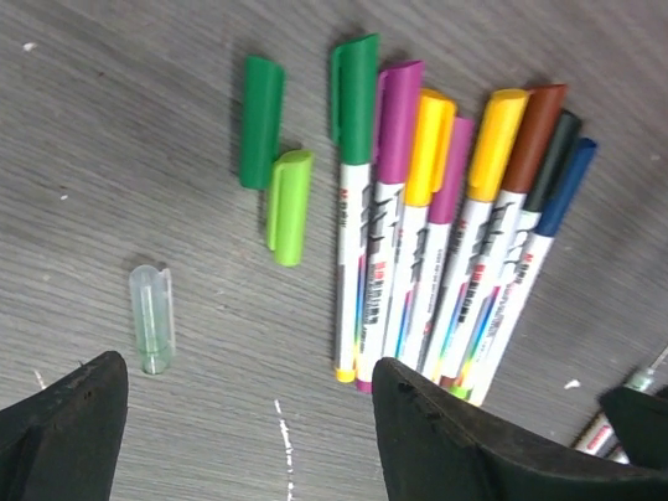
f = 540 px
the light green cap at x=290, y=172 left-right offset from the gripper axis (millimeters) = right: 14
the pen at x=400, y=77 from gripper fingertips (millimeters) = 108
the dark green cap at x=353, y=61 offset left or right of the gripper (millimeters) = right: 34
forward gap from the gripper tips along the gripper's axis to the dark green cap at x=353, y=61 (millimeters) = 86
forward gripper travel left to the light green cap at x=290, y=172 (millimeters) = 68
